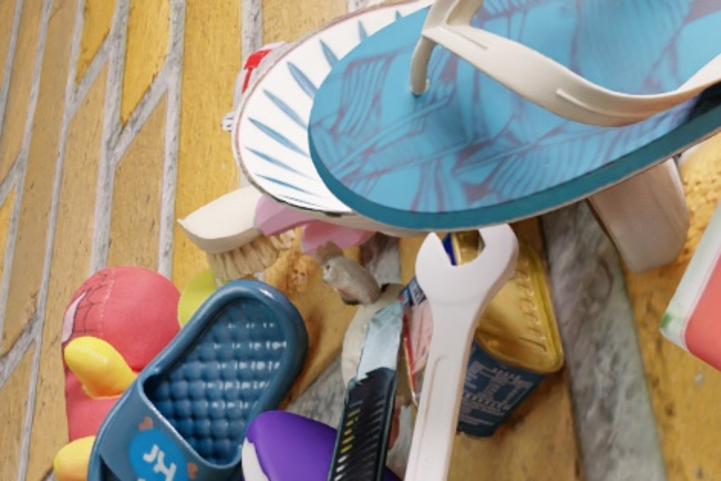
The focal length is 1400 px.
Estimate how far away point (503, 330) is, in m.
0.661
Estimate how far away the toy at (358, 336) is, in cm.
73.9
